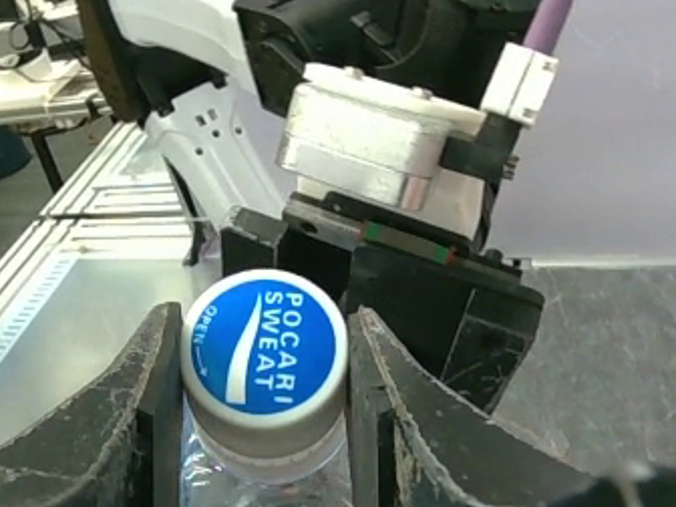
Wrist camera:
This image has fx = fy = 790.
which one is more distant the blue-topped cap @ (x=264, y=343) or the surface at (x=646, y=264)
the surface at (x=646, y=264)
